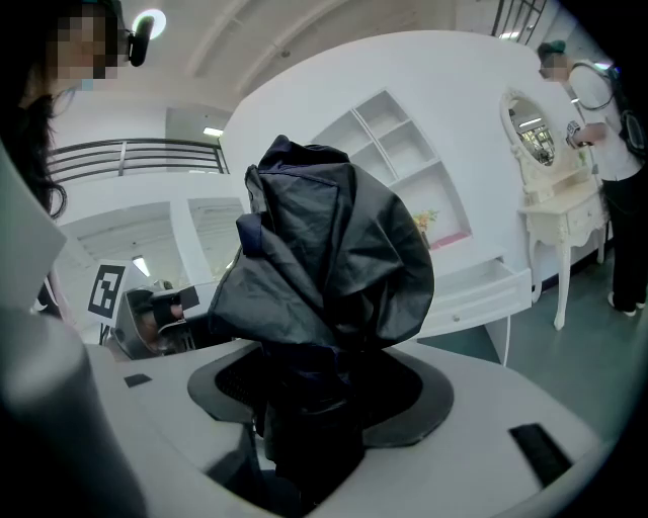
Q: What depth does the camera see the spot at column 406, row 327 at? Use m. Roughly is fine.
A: 0.07 m.
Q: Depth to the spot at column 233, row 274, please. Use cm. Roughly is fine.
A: The depth is 7 cm.
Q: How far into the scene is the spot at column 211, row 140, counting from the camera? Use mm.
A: About 1886 mm from the camera.
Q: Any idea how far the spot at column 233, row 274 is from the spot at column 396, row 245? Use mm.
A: It comes to 88 mm.
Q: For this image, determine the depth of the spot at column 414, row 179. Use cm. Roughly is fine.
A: I'd estimate 93 cm.
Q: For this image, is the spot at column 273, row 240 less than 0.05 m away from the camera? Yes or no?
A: no
